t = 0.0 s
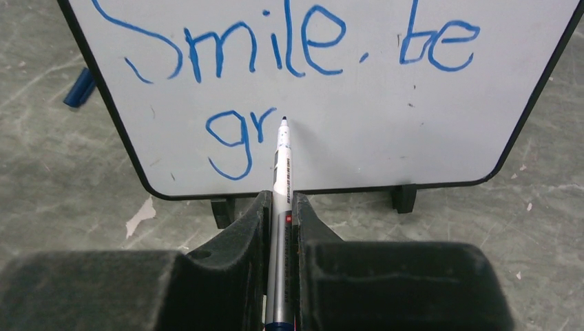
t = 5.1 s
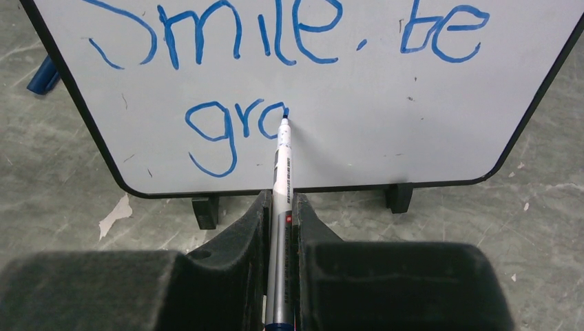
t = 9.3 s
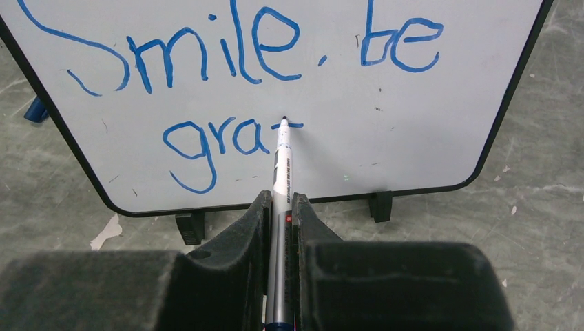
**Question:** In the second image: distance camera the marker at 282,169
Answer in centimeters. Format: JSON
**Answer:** {"result_cm": 15.6}

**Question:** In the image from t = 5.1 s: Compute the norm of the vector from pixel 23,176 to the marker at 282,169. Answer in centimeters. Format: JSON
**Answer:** {"result_cm": 24.5}

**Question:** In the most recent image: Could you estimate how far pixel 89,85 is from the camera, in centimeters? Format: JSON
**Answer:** {"result_cm": 17.7}

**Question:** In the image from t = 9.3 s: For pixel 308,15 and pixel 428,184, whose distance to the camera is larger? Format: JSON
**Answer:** {"result": "pixel 428,184"}

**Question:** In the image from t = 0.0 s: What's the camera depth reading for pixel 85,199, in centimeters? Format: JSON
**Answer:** {"result_cm": 27.4}

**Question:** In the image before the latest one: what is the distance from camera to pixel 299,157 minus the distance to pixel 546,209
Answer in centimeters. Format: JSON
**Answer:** {"result_cm": -6.1}

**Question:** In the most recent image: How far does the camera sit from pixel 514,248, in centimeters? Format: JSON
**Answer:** {"result_cm": 26.5}

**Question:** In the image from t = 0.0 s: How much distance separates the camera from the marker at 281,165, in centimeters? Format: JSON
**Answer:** {"result_cm": 15.9}

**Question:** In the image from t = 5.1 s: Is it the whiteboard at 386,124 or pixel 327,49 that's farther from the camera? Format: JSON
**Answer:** {"result": "whiteboard at 386,124"}

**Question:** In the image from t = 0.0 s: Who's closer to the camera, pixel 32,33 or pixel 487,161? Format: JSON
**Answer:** {"result": "pixel 487,161"}

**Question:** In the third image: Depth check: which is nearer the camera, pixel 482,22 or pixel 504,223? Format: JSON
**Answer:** {"result": "pixel 482,22"}

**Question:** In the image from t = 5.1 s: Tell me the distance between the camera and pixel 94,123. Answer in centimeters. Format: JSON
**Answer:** {"result_cm": 19.0}

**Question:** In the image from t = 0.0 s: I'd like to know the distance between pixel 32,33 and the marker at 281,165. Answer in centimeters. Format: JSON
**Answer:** {"result_cm": 35.2}

